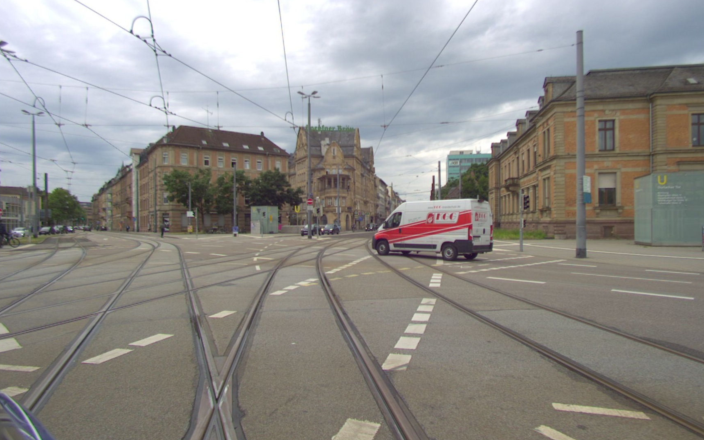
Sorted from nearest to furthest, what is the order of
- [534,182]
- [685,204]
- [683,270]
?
[683,270]
[685,204]
[534,182]

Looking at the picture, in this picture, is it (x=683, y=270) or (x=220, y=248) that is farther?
(x=220, y=248)

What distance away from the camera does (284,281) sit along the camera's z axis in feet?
33.6

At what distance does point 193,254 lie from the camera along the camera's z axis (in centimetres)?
1925

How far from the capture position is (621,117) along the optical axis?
31.7m

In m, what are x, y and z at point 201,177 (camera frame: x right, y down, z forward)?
(-23.67, -6.49, 64.19)

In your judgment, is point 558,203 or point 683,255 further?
point 558,203

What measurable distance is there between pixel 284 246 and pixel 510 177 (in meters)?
34.3

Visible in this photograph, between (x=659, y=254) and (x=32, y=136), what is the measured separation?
59.4 metres

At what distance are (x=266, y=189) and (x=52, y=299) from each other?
65810 mm

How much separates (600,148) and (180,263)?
3177 centimetres

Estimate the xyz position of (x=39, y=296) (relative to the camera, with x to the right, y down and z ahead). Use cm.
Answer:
(-635, 152, 834)

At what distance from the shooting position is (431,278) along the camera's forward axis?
10.3 meters

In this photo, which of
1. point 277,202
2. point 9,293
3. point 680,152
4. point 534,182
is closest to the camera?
point 9,293

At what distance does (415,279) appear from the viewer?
1018cm

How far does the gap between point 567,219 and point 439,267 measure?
79.8 ft

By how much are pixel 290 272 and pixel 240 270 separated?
5.90ft

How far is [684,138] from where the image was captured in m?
30.3

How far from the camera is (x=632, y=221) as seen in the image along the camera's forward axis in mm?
31543

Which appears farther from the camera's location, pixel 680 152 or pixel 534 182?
pixel 534 182

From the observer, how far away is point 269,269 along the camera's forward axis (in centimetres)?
1263

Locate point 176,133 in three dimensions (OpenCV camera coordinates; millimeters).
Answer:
(-32138, -15403, 74621)

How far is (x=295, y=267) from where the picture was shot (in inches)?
521
